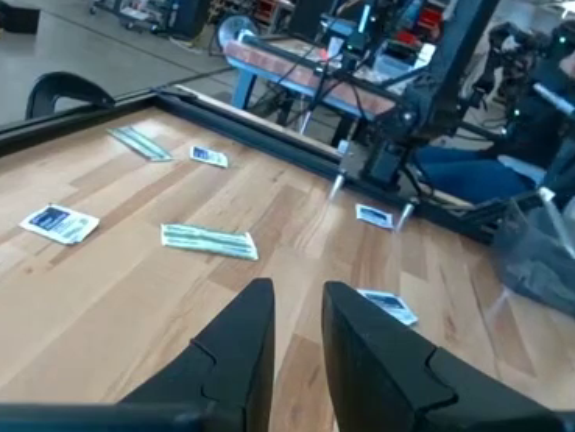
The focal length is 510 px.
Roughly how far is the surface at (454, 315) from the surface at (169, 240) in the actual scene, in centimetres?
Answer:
29.7 cm
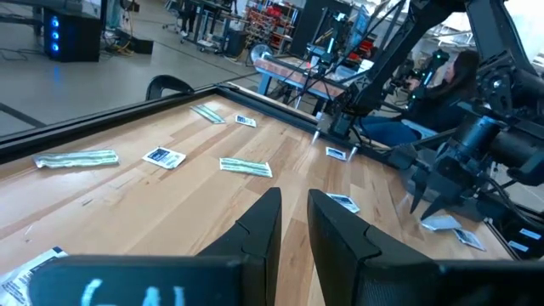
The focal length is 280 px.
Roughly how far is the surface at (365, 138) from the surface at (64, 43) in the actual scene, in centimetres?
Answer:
379.9 cm
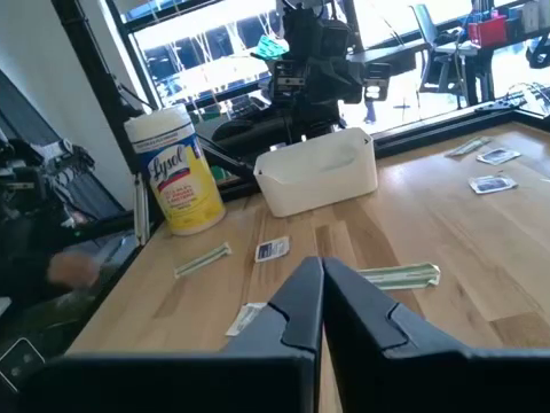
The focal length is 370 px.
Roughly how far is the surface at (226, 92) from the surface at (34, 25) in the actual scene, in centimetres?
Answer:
144.0 cm
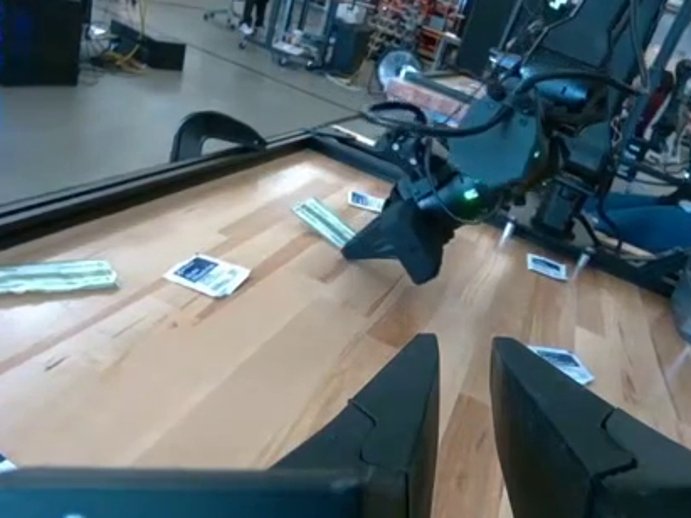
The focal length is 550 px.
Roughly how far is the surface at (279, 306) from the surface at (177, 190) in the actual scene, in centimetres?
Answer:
20.5 cm
